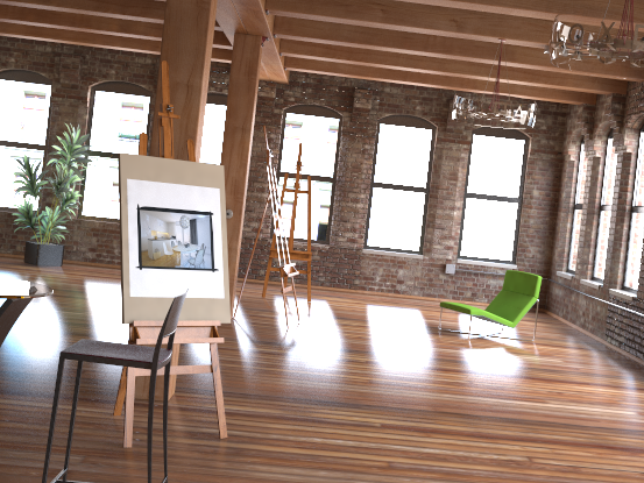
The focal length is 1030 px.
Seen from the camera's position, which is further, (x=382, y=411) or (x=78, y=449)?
(x=382, y=411)

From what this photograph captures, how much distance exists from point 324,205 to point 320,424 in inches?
383

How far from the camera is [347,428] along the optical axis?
21.6 feet

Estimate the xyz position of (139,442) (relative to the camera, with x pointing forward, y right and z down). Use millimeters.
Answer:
(5763, -988, 1095)

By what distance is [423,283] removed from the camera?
52.8 ft

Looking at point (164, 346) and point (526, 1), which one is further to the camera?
point (526, 1)

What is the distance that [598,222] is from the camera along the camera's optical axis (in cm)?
1401

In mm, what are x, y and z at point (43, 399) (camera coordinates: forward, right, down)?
(6602, -1715, 979)

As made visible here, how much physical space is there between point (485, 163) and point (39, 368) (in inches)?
392

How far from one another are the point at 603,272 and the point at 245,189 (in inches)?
206

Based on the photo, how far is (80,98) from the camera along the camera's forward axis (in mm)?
15947

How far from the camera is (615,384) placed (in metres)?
9.42

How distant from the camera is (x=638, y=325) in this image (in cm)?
1131

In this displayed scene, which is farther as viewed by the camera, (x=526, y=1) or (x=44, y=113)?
(x=44, y=113)

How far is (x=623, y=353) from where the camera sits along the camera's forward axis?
11.7 metres

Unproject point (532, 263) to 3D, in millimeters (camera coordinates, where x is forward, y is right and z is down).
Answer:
(16062, 3321, 351)

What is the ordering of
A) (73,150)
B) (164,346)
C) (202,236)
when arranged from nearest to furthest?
(202,236) < (164,346) < (73,150)

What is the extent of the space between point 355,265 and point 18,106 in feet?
18.7

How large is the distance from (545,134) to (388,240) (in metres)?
2.98

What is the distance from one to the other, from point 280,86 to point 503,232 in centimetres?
418

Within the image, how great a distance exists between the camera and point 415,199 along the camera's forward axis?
16.2 m

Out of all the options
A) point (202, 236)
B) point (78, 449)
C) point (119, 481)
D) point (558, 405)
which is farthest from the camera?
point (558, 405)

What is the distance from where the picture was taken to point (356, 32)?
437 inches
